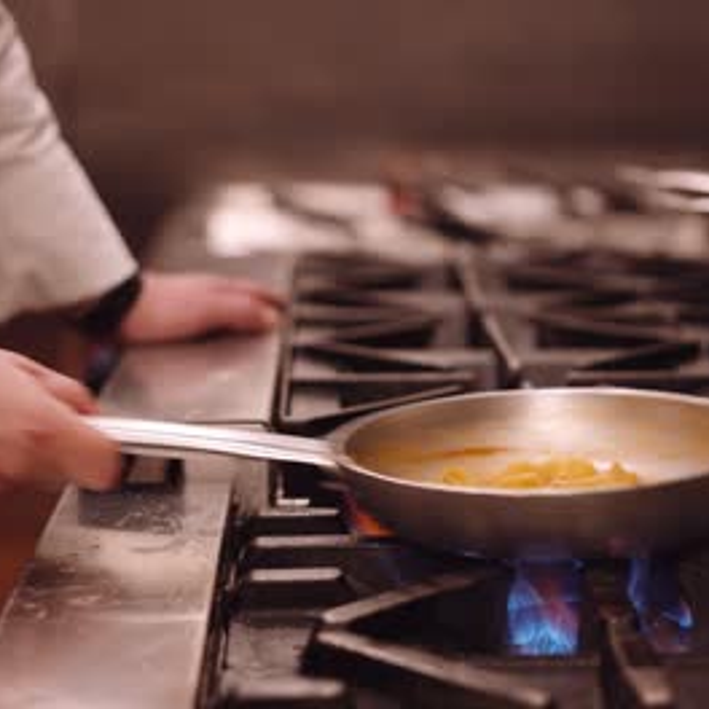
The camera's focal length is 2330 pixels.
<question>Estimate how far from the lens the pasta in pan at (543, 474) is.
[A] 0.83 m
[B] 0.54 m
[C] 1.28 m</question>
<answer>C</answer>
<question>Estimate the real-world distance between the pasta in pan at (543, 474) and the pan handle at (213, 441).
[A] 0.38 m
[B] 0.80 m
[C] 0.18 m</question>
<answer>C</answer>
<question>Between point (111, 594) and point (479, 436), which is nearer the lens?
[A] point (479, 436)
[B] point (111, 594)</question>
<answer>B</answer>
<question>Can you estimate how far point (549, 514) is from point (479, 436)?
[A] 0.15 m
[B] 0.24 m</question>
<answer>B</answer>
